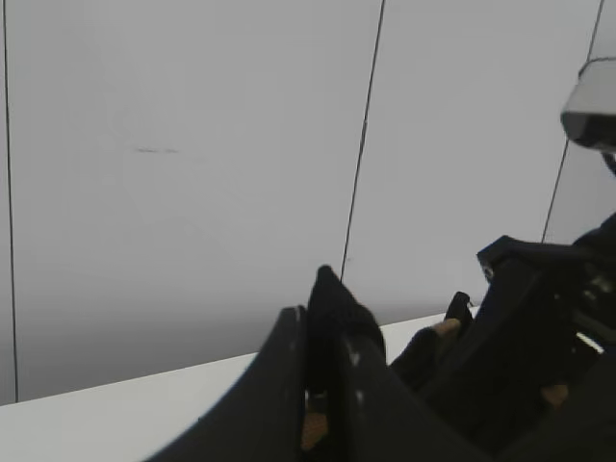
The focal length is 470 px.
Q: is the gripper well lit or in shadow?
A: mostly in shadow
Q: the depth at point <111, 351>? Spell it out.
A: fifty-three centimetres
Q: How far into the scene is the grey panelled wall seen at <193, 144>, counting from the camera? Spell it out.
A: forty-nine centimetres
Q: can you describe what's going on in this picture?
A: a dark, blurry gripper comes in from the lower right, over a pale flat surface. behind it is a plain grey wall split into panels by thin dark lines. the gripper is mostly in shadow, so it's hard to make out any detail on it.
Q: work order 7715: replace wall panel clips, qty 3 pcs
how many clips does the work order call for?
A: 3 pcs
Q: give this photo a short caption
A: dark gripper over a pale surface
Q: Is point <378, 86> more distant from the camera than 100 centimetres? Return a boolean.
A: false
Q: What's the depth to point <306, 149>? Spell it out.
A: fifty-five centimetres
